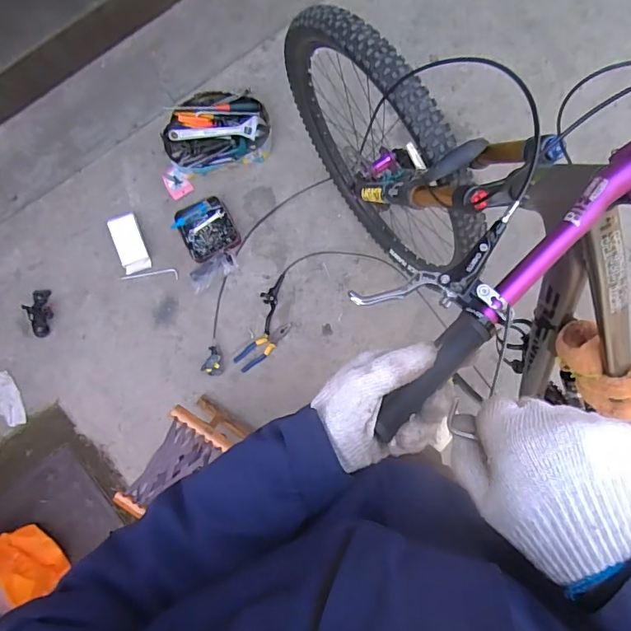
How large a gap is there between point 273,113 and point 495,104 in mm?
709

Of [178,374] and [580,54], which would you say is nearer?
[178,374]

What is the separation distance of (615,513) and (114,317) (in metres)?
1.336

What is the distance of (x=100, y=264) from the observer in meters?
1.368

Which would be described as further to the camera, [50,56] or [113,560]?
[50,56]

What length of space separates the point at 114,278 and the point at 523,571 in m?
1.326

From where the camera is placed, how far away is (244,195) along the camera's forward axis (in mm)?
1411

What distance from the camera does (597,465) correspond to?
0.276m

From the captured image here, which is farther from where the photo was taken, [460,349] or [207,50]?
[207,50]

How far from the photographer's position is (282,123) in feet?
4.577

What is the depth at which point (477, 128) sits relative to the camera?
4.822 ft

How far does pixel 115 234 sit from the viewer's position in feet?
4.396

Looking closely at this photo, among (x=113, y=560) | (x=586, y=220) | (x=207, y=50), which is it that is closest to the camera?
(x=113, y=560)

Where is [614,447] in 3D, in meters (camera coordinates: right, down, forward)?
(0.178, 0.079, 0.281)

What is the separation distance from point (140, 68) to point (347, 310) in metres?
0.967

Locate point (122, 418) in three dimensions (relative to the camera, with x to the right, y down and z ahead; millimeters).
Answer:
(-545, 290, 1331)

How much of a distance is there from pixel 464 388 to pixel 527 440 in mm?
900

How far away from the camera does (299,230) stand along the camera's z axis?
1405 mm

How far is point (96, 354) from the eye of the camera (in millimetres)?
1348

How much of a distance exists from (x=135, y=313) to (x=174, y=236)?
251mm

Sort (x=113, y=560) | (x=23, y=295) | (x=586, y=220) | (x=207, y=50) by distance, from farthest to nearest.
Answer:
1. (x=207, y=50)
2. (x=23, y=295)
3. (x=586, y=220)
4. (x=113, y=560)

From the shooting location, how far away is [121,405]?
52.45 inches

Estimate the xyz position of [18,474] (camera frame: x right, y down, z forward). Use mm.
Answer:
(-829, 445, 1316)
